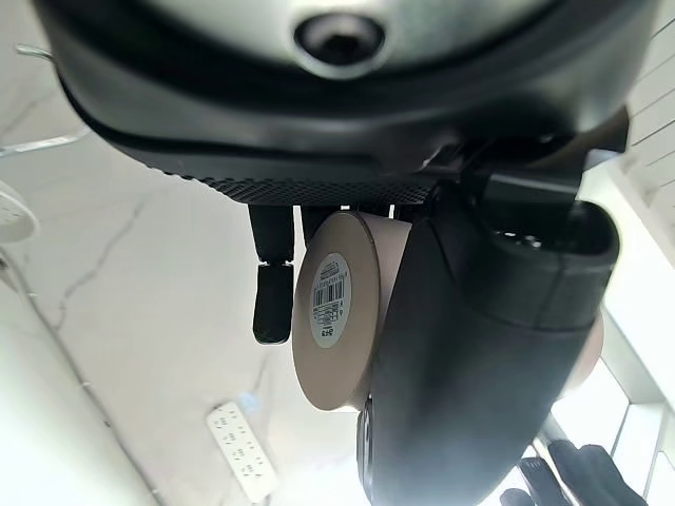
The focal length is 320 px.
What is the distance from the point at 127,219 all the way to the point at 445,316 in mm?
850

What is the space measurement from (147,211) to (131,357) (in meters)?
0.333

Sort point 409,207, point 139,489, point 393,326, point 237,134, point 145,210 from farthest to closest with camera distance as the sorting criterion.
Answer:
point 145,210, point 139,489, point 409,207, point 393,326, point 237,134

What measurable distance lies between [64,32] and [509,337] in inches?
3.39

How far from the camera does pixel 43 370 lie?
44.1 cm

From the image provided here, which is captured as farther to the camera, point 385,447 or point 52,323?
point 52,323

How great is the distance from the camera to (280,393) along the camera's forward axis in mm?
753

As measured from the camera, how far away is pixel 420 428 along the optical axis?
7.4cm

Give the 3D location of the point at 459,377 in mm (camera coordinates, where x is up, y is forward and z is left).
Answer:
(-24, 67, -22)

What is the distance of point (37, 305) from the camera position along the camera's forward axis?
0.572m

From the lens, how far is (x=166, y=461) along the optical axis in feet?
2.019

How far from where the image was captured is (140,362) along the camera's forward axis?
64.7 centimetres

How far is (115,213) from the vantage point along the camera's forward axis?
2.333 ft

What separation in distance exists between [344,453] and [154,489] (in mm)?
400

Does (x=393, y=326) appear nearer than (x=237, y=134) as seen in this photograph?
No

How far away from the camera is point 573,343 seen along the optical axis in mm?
60

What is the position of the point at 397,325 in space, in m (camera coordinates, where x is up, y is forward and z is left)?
(-0.014, 0.076, -0.011)

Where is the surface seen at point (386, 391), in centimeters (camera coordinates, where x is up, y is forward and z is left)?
(-3.1, 7.9, -0.8)

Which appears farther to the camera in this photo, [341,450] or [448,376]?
[341,450]

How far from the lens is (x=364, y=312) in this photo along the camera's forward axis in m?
0.089

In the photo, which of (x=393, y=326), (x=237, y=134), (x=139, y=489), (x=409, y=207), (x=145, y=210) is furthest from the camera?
(x=145, y=210)

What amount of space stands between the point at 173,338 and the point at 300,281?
0.686 metres

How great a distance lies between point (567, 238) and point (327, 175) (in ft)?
0.153
